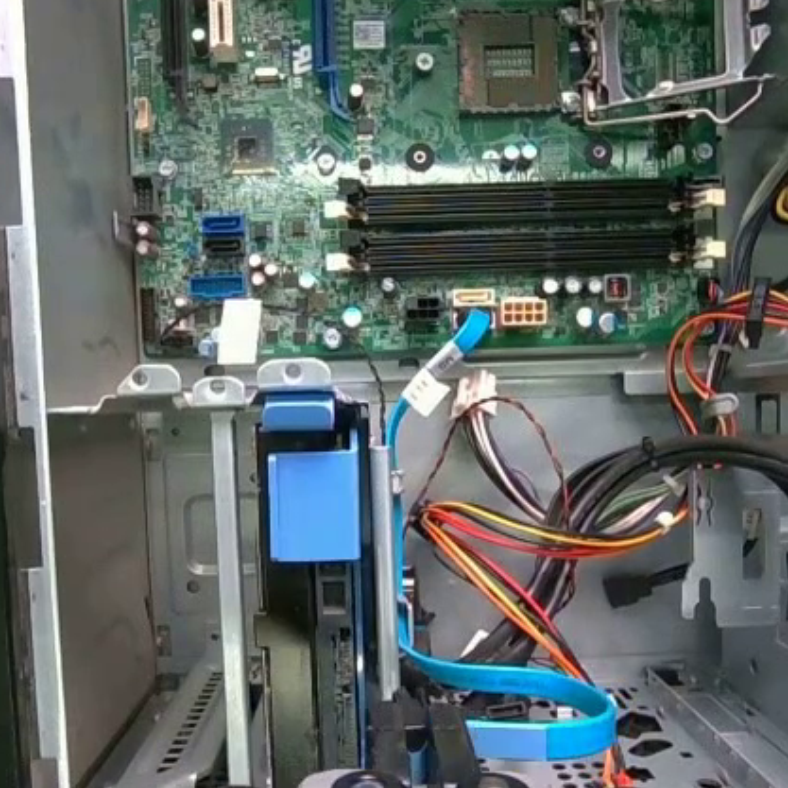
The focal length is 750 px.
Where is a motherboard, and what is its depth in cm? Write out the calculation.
Pixel: (365, 157)
Opposite edges: (133, 170), (715, 170)
Apparent span = 715 − 133 = 582 px
Real span ≈ 24.2 cm
Depth = focal length × real span / apparent span = 750 × 24.2 / 582 = 31.2 cm
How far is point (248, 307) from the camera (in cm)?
25.8
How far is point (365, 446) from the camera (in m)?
0.19
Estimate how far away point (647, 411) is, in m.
0.33
